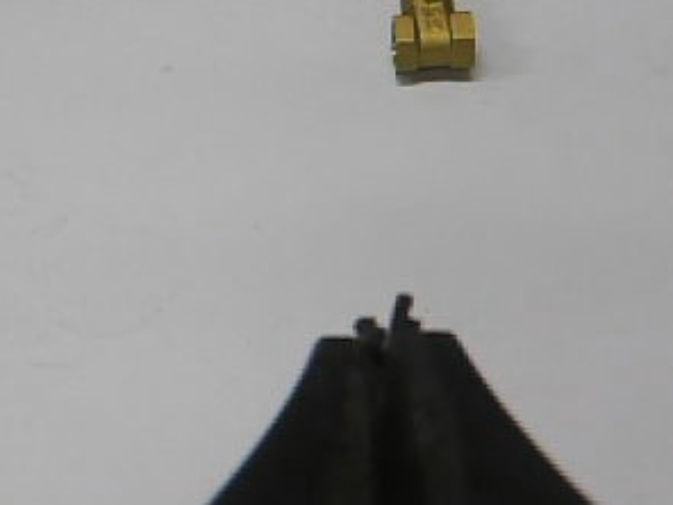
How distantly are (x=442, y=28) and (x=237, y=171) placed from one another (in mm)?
104

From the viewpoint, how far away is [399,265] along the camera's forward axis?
0.413 meters

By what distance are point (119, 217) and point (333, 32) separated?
0.431 ft

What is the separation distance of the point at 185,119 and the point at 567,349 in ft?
0.600

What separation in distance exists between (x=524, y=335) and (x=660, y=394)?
0.049m

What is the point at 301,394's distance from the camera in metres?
0.106

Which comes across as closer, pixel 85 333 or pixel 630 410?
pixel 630 410

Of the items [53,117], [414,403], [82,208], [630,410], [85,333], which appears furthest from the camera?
[53,117]

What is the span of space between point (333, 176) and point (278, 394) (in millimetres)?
98

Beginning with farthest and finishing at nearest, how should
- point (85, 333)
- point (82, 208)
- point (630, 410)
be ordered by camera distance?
point (82, 208), point (85, 333), point (630, 410)

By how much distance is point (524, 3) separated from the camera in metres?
0.498

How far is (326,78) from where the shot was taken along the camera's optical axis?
0.473 meters

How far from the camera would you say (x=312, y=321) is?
0.400 meters

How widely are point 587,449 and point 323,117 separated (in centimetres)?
17.5

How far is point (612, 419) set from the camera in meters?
0.371

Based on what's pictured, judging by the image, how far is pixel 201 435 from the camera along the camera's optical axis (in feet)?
1.229

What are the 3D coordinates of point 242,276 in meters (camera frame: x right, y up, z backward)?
(-0.034, -0.009, -0.412)

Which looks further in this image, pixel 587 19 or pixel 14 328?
pixel 587 19

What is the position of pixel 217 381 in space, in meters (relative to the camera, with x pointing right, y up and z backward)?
(-0.040, -0.043, -0.387)

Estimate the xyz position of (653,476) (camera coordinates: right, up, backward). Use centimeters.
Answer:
(10.1, -7.1, -35.9)

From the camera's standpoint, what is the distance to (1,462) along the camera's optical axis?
14.62 inches

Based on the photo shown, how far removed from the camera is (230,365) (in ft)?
1.280

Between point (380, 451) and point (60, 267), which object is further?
point (60, 267)
